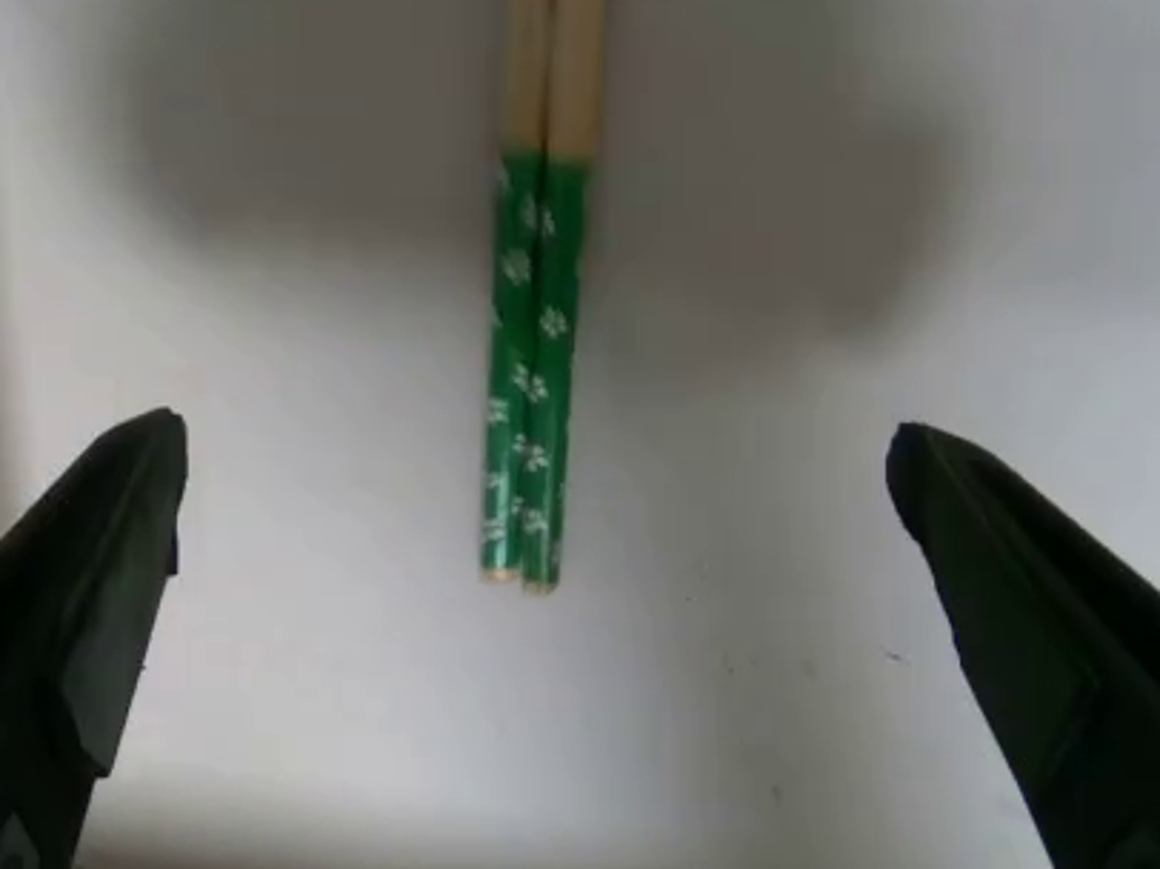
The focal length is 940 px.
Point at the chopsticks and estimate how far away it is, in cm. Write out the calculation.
Pixel: (538, 330)
Opposite edges: (494, 269), (582, 275)
Span in the image = √((582 - 494)² + (275 - 269)²) = 88 px
True span ≈ 1.4 cm
Depth = focal length × true span / span in the image = 940 × 1.4 / 88 = 15.0 cm
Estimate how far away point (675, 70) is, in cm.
13.8
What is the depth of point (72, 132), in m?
0.15
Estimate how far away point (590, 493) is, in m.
0.17
